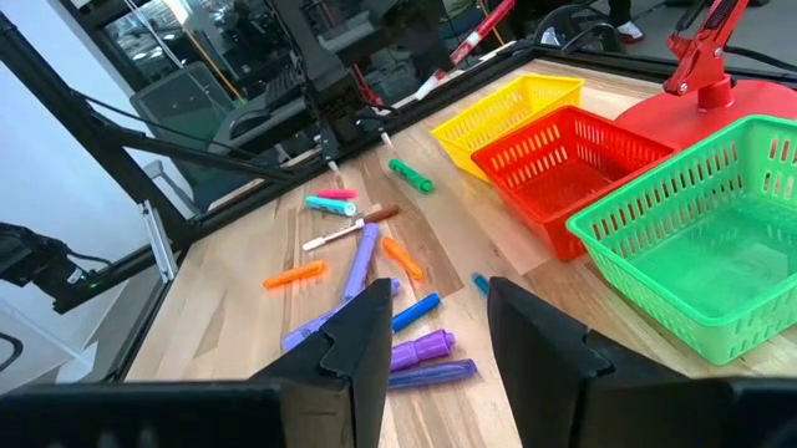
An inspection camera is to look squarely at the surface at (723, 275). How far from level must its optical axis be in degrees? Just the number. 89
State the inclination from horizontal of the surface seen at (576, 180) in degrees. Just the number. 1
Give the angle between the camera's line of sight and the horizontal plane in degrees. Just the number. 30
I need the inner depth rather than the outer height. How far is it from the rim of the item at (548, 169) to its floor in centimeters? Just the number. 5.4
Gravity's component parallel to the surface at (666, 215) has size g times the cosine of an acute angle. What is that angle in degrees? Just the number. 10
